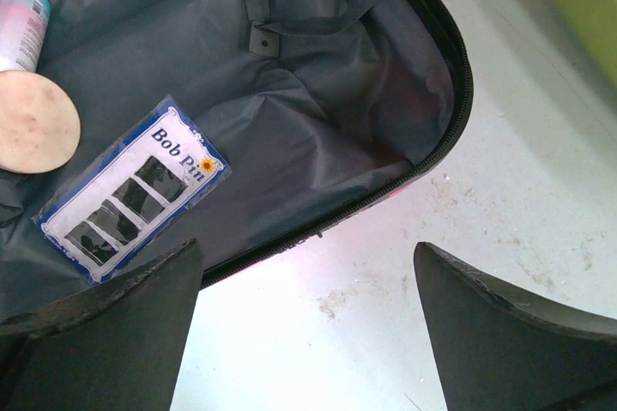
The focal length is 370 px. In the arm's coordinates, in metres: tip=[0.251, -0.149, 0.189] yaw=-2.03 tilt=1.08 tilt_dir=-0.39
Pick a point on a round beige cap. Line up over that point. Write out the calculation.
Round beige cap: pixel (19, 119)
Spot straight below the gripper: (333, 266)
Offset right in the picture ≈ -0.266 m
Offset up in the picture ≈ 0.124 m
Picture right, in the arm's axes = (cos(yaw), sin(yaw)) = (cos(-2.03), sin(-2.03)) = (-0.443, -0.896)
Picture up, in the arm's axes = (-sin(yaw), cos(yaw)) = (0.896, -0.443)
Move = offset right × picture right + offset up × picture up = -0.266 × (-0.443, -0.896) + 0.124 × (0.896, -0.443) = (0.229, 0.183) m
New position = tip + move = (0.251, -0.149) + (0.229, 0.183) = (0.480, 0.034) m
Distance to move = √(0.229² + 0.183²) = 0.293 m
Lined up before moving (within 0.02 m)? 0.293 ≥ 0.02, so no
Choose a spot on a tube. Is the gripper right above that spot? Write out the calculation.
Tube: pixel (8, 29)
Spot straight below the gripper: (333, 266)
Offset right in the picture ≈ -0.293 m
Offset up in the picture ≈ 0.216 m
Picture right, in the arm's axes = (cos(yaw), sin(yaw)) = (cos(-2.03), sin(-2.03)) = (-0.443, -0.896)
Picture up, in the arm's axes = (-sin(yaw), cos(yaw)) = (0.896, -0.443)
Move = offset right × picture right + offset up × picture up = -0.293 × (-0.443, -0.896) + 0.216 × (0.896, -0.443) = (0.323, 0.167) m
New position = tip + move = (0.251, -0.149) + (0.323, 0.167) = (0.574, 0.018) m
Distance to move = √(0.323² + 0.167²) = 0.364 m
Lined up (within 0.02 m)? 0.364 ≥ 0.02, so no
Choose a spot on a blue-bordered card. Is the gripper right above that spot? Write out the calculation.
Blue-bordered card: pixel (132, 201)
Spot straight below the gripper: (333, 266)
Offset right in the picture ≈ -0.177 m
Offset up in the picture ≈ 0.058 m
Picture right, in the arm's axes = (cos(yaw), sin(yaw)) = (cos(-2.03), sin(-2.03)) = (-0.443, -0.896)
Picture up, in the arm's axes = (-sin(yaw), cos(yaw)) = (0.896, -0.443)
Move = offset right × picture right + offset up × picture up = -0.177 × (-0.443, -0.896) + 0.058 × (0.896, -0.443) = (0.130, 0.133) m
New position = tip + move = (0.251, -0.149) + (0.130, 0.133) = (0.381, -0.016) m
Distance to move = √(0.130² + 0.133²) = 0.186 m
Lined up (within 0.02 m)? 0.186 ≥ 0.02, so no
